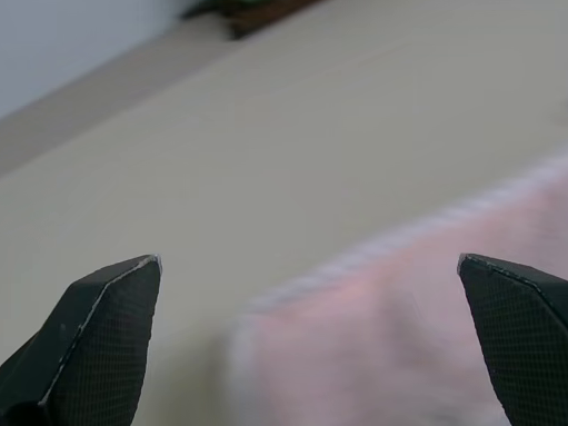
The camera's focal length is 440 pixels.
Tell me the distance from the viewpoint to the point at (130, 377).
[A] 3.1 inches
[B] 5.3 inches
[A]
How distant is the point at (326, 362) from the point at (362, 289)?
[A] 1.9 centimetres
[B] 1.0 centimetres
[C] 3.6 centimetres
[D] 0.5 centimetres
[C]
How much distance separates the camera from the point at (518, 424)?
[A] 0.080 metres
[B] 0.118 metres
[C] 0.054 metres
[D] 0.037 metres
[A]
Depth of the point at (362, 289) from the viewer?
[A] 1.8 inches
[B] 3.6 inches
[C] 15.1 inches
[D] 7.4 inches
[D]
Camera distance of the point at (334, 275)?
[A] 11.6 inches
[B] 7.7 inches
[B]
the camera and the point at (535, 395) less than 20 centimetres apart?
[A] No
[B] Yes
[B]
